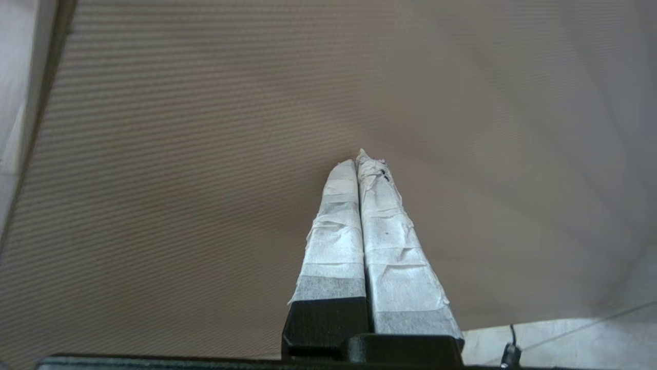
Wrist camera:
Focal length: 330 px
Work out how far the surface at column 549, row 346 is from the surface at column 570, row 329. approx 0.059 m
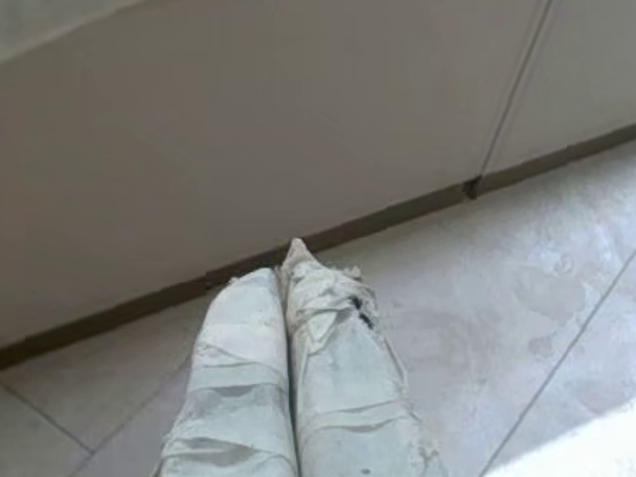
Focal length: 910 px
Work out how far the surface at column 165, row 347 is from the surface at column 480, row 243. approx 0.472 m
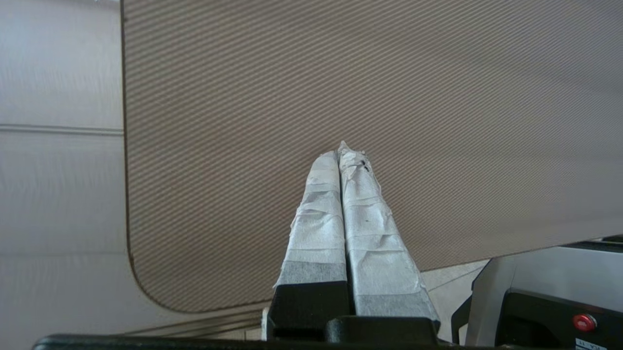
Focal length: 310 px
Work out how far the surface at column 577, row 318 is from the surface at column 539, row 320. approx 0.066 m
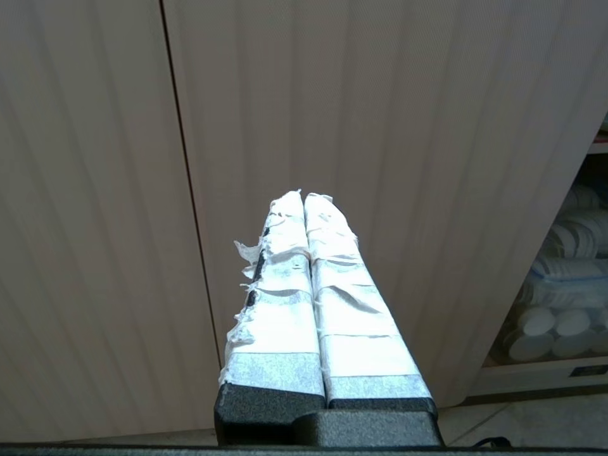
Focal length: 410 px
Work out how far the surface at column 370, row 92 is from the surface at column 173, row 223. approx 0.235 m
